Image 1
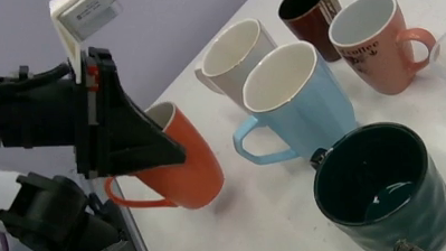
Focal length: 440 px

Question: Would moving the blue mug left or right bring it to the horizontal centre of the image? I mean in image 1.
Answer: left

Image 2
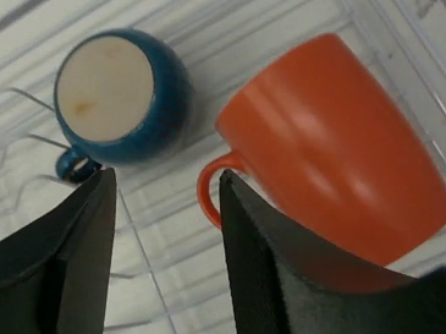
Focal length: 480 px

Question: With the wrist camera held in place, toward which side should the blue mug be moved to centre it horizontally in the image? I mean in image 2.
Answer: right

